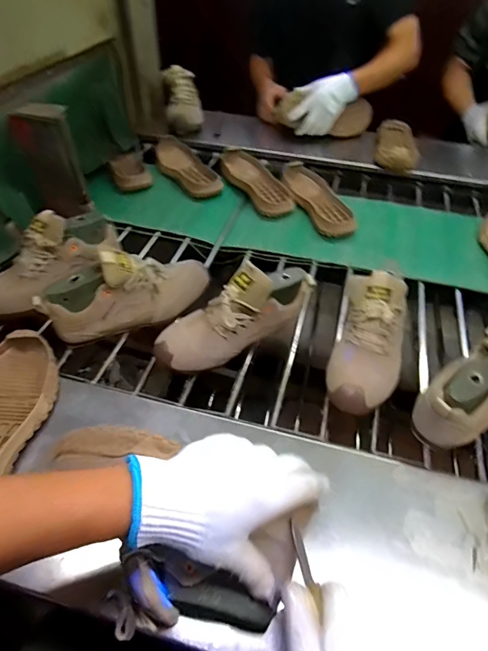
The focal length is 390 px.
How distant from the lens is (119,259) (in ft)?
1.962

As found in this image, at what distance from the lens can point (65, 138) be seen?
0.741m

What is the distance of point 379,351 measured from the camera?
0.572m

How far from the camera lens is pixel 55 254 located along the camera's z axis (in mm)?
667

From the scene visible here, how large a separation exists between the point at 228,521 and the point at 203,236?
682 mm

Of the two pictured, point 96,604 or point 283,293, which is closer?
point 96,604

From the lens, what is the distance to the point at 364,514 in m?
0.444

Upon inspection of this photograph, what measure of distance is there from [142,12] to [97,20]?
27.9 centimetres

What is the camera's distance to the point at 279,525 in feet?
1.200

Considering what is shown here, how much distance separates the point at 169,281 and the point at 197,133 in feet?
2.316

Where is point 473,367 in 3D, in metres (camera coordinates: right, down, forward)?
(0.297, 0.055, 0.507)

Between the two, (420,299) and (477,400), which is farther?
(420,299)

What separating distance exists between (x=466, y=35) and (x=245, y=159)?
2.871 feet

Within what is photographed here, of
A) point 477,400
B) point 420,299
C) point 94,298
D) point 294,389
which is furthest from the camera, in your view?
point 294,389

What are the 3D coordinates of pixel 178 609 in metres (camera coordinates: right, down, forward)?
(-0.062, 0.269, 0.372)

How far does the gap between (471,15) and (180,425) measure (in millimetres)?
1506

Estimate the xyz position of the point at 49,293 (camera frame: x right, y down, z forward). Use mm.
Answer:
(-288, -48, 582)

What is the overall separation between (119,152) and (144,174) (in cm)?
13.0

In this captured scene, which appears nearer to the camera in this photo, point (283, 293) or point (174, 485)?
point (174, 485)

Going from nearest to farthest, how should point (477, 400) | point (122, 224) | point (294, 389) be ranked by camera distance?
1. point (477, 400)
2. point (122, 224)
3. point (294, 389)

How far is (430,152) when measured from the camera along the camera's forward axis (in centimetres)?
136.6

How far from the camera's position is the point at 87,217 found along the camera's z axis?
0.709 meters

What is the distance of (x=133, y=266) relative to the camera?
61.7cm
